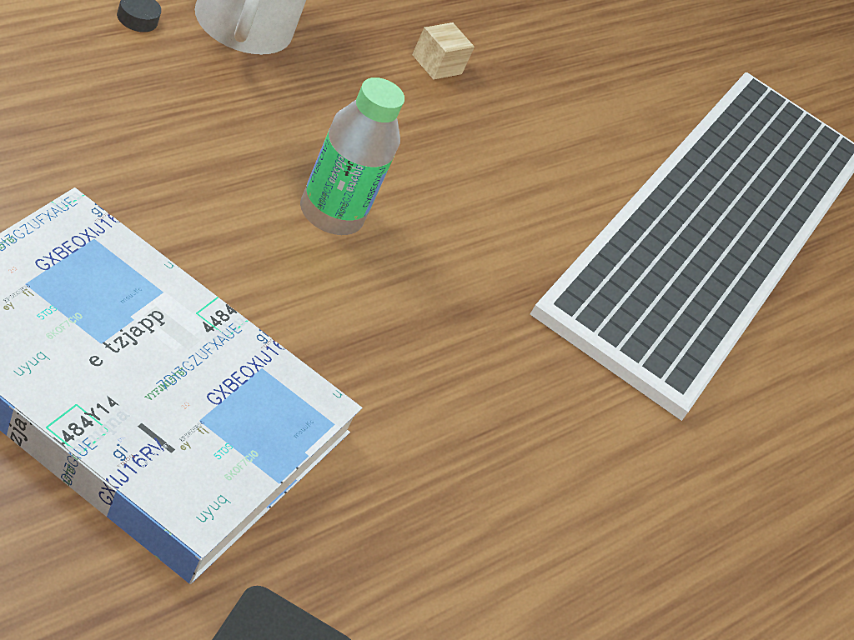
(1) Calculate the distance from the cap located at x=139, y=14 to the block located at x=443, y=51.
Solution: It's about 0.240 m.
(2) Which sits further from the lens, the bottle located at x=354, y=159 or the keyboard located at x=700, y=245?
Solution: My answer is the keyboard.
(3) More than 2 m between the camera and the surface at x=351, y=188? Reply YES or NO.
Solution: NO
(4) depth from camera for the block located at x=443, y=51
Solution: Its depth is about 1.279 m.
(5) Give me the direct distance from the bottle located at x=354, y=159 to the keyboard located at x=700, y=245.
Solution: Around 0.313 m.
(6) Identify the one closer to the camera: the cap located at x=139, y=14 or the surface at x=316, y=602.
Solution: The surface at x=316, y=602.
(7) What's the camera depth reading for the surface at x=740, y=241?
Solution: The camera is 1.266 m from the surface at x=740, y=241.
